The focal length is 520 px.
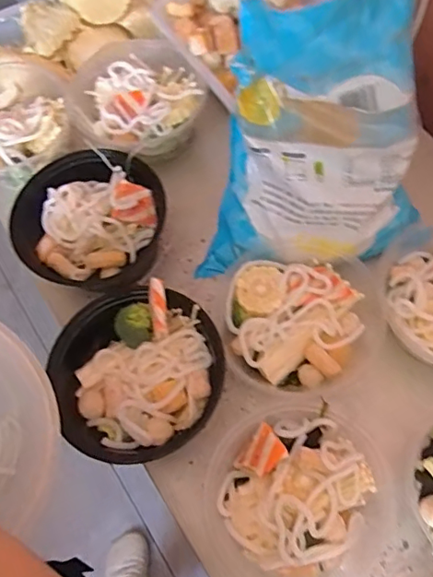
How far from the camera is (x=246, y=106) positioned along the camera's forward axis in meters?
0.49

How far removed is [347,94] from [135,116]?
0.29 meters

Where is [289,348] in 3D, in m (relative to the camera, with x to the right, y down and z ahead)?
(0.073, 0.060, 0.512)

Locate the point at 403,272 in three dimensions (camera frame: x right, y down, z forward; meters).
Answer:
(0.196, -0.017, 0.530)

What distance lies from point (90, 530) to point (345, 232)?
1.20m

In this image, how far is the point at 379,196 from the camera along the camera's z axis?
51.3 centimetres

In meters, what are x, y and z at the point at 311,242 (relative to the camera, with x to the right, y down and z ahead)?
(0.100, -0.048, 0.539)

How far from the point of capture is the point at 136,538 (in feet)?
4.32

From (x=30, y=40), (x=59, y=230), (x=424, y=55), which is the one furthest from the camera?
(x=30, y=40)

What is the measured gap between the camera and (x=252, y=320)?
20.20 inches

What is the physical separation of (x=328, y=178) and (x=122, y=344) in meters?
0.27

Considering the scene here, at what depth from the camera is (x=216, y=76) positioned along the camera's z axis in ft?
2.26

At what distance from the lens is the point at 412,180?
2.556 feet

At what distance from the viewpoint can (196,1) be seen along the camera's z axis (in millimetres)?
729

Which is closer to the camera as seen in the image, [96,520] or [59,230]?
[59,230]

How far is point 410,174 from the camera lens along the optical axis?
77.4 cm

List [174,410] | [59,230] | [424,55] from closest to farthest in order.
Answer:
1. [174,410]
2. [59,230]
3. [424,55]

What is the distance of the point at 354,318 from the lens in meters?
0.53

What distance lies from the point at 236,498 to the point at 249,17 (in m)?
0.41

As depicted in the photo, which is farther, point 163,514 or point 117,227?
point 163,514

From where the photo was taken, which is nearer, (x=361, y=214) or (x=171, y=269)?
(x=361, y=214)

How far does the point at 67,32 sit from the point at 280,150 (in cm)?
49.1

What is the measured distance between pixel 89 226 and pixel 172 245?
0.11m
